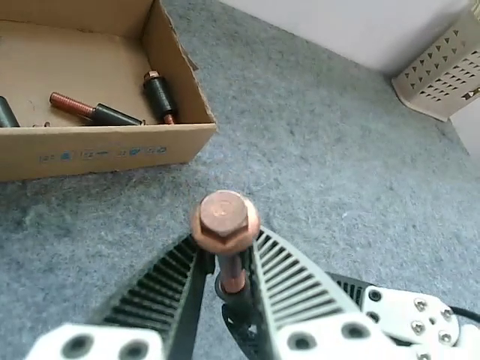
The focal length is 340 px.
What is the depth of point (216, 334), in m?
0.236
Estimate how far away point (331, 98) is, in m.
0.481
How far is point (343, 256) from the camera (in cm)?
33.6
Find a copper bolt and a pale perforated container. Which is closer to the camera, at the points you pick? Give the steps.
Copper bolt: pixel (223, 224), depth ≈ 10.8 cm
Pale perforated container: pixel (446, 71), depth ≈ 57.1 cm
Compare the depths: 10.8 < 57.1
Answer: copper bolt
